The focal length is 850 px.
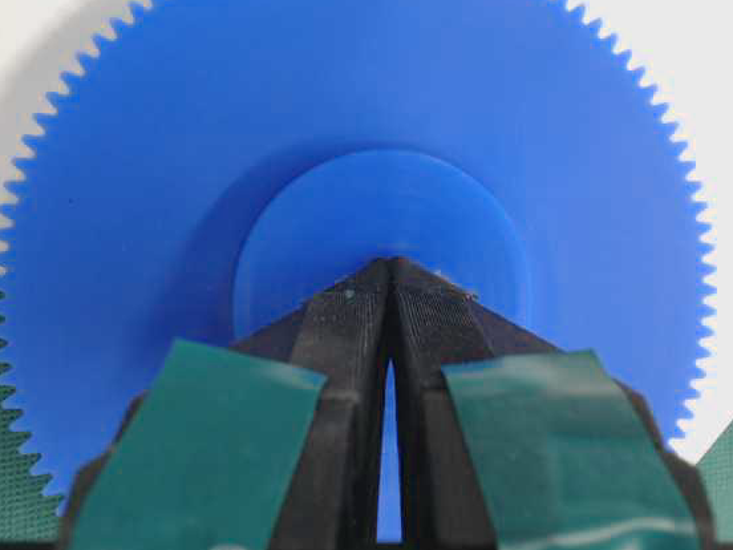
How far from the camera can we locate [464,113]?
16.8 cm

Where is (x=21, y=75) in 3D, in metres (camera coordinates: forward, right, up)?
(0.151, -0.062, 0.036)

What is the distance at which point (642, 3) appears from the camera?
0.550 ft

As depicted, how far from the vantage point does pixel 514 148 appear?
170 mm

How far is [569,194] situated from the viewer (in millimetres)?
172

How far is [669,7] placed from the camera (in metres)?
0.169

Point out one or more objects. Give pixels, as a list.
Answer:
- raised hub (380, 227)

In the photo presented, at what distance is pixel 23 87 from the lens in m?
0.152

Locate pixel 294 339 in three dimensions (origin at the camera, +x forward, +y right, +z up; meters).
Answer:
(0.107, -0.009, -0.008)

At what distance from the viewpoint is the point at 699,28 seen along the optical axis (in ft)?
0.562

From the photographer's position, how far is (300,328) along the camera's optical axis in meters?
0.111
